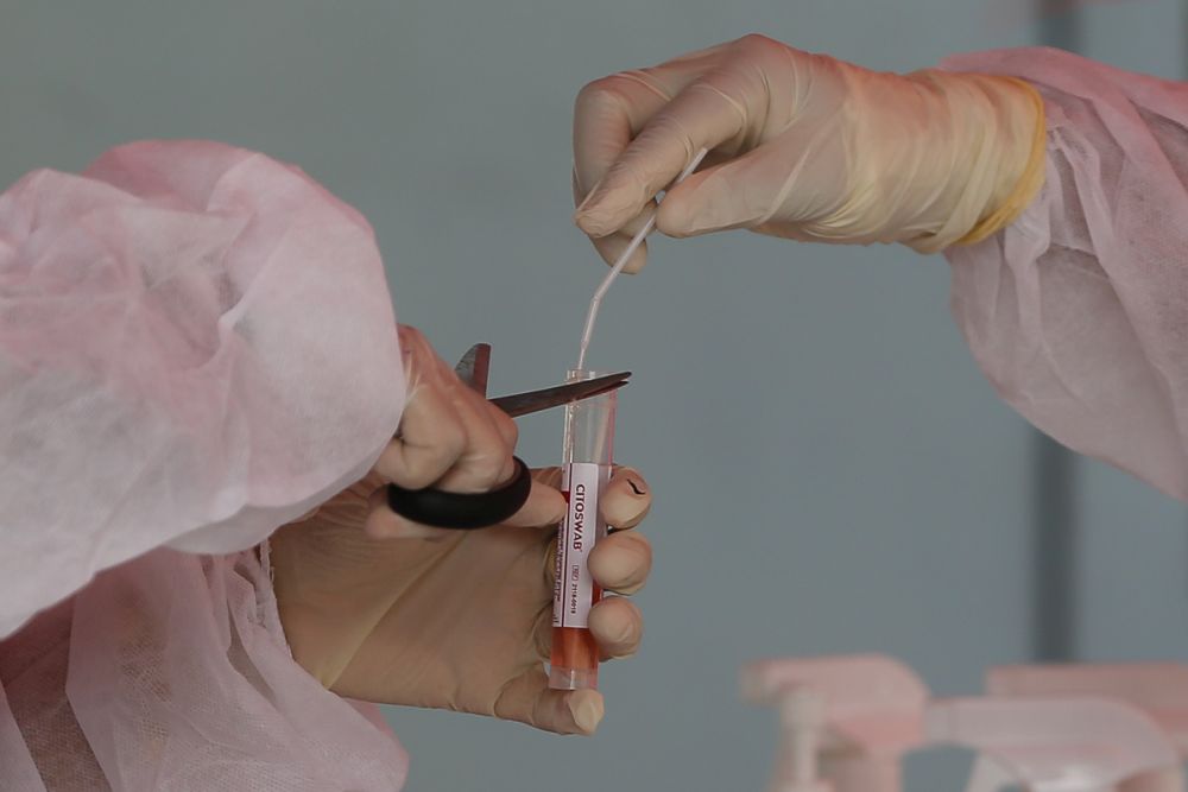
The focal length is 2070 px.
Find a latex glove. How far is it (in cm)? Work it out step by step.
Location: (806, 150)
Edge pixels: (574, 146), (1041, 153)
Size in the image = √((1041 - 574)² + (153 - 146)²) = 467 px
Real size ≈ 15.5 cm
Distance from the camera = focal length × real size / size in the image = 2070 × 15.5 / 467 = 68.7 cm
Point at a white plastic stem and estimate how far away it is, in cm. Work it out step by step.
Location: (624, 263)
Edge pixels: (576, 367), (702, 149)
Size in the image = √((702 - 576)² + (367 - 149)²) = 252 px
Real size ≈ 8.2 cm
Distance from the camera = focal length × real size / size in the image = 2070 × 8.2 / 252 = 67.4 cm
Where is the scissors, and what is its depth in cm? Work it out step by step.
Location: (520, 486)
Edge pixels: (428, 524), (620, 372)
Size in the image = √((620 - 428)² + (524 - 372)²) = 245 px
Real size ≈ 6.9 cm
Distance from the camera = focal length × real size / size in the image = 2070 × 6.9 / 245 = 58.3 cm
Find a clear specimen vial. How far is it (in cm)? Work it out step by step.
Location: (580, 536)
Edge pixels: (568, 688), (592, 372)
Size in the image = √((592 - 568)² + (688 - 372)²) = 317 px
Real size ≈ 10.2 cm
Distance from the camera = focal length × real size / size in the image = 2070 × 10.2 / 317 = 66.6 cm
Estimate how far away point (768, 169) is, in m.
0.673
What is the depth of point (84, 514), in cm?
52.1
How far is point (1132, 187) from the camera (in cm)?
68.0
